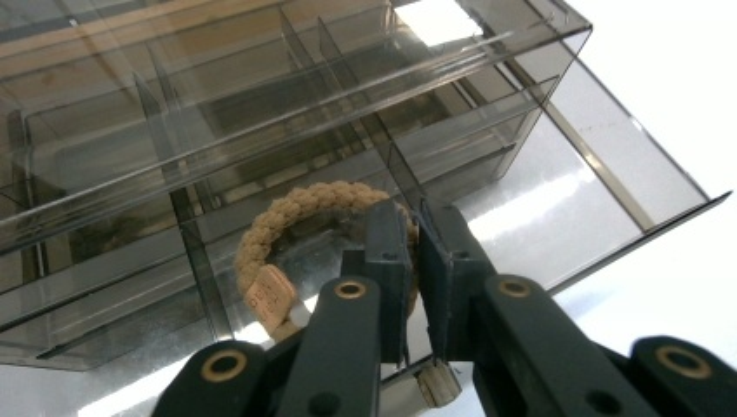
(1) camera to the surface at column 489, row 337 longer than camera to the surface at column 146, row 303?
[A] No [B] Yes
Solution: A
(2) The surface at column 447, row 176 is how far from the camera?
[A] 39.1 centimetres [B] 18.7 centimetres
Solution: B
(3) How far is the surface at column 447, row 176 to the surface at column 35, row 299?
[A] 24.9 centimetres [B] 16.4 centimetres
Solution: B
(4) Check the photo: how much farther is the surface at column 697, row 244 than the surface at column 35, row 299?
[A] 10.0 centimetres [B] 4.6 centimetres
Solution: A
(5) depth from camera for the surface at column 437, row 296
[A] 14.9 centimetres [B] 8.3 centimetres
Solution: B
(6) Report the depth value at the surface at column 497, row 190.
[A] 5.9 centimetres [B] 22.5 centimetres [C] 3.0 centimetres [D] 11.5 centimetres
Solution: B
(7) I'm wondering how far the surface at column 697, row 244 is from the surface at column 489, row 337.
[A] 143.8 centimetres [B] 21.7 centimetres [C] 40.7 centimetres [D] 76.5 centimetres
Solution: B
